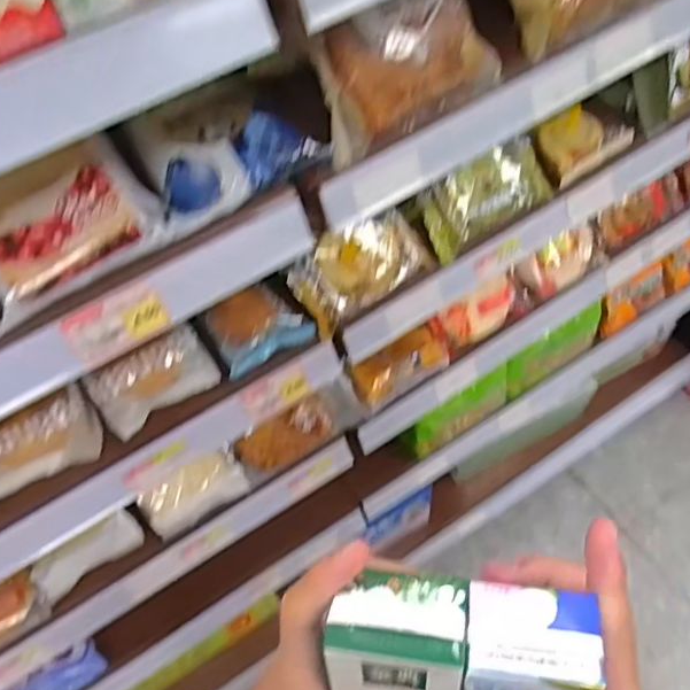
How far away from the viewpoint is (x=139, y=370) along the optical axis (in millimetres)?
631

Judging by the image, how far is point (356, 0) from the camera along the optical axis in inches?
16.36

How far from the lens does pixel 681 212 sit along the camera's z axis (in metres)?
1.013

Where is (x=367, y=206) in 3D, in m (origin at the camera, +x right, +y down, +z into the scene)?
(0.019, -0.112, 0.543)

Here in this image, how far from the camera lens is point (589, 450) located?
5.048 feet

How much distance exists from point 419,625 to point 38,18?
1.099 feet

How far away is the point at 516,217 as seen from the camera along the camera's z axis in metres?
0.737

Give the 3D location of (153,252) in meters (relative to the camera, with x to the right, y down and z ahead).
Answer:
(-0.136, -0.065, 0.474)

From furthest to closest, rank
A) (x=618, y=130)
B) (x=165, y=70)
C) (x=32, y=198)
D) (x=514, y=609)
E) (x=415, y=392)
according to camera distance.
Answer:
1. (x=415, y=392)
2. (x=618, y=130)
3. (x=32, y=198)
4. (x=165, y=70)
5. (x=514, y=609)

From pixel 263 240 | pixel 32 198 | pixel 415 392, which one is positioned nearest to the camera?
pixel 32 198

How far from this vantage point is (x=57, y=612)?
75.8 cm

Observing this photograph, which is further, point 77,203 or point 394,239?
point 394,239

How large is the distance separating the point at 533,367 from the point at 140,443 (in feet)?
2.342

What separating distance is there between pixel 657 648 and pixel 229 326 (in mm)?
1294

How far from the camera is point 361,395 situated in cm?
86.5

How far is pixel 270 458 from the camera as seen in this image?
83.7cm

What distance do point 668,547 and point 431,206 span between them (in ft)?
3.878

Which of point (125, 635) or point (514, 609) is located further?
point (125, 635)

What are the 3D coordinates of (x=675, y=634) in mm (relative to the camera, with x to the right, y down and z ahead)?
(728, 637, 1413)

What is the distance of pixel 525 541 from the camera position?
5.027 ft

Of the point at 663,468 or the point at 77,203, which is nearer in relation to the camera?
the point at 77,203

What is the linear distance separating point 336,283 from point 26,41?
1.240ft

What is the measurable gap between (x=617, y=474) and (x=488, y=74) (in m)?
1.267
